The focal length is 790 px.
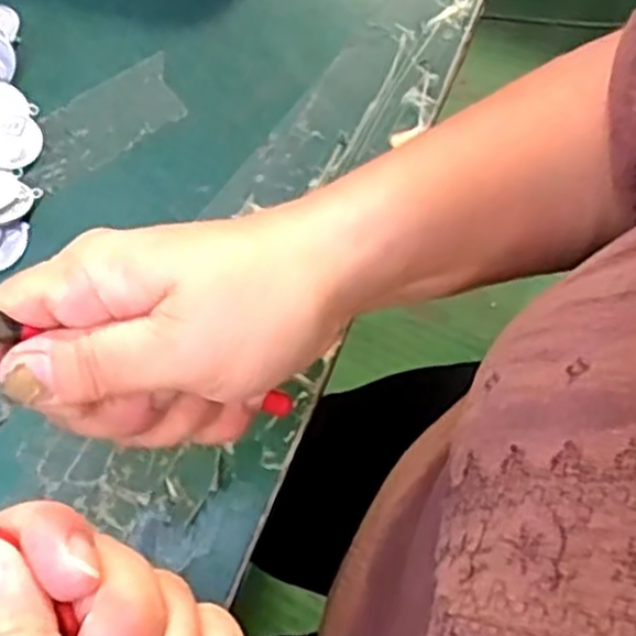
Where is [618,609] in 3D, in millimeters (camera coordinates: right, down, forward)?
(69, 65, 192)

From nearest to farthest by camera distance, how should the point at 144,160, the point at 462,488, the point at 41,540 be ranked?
the point at 41,540
the point at 462,488
the point at 144,160

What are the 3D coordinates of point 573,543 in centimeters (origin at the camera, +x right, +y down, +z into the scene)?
(6.3, 5.5, 20.7)

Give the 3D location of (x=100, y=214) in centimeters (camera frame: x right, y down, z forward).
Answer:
(-10.1, -4.8, 36.0)

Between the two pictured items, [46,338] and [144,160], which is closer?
[46,338]

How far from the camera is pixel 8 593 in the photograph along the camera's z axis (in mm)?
182

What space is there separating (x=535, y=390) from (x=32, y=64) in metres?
0.302

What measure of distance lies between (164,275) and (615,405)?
4.88 inches

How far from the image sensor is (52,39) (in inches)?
15.63

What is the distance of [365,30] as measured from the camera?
0.396 meters

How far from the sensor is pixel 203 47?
39.4 centimetres

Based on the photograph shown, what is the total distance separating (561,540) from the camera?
0.686 feet

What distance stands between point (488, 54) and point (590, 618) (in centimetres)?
117.9

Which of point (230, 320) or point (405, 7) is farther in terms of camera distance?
point (405, 7)

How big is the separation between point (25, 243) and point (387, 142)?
0.176m

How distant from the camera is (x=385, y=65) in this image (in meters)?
0.393

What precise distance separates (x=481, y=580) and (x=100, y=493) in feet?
0.512

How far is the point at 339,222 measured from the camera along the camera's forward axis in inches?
9.50

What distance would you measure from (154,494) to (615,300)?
0.185 meters

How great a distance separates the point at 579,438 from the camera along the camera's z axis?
8.60 inches

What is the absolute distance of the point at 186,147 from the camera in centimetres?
37.4

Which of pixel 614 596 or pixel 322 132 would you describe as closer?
pixel 614 596

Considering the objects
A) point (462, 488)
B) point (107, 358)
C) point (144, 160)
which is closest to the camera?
point (107, 358)
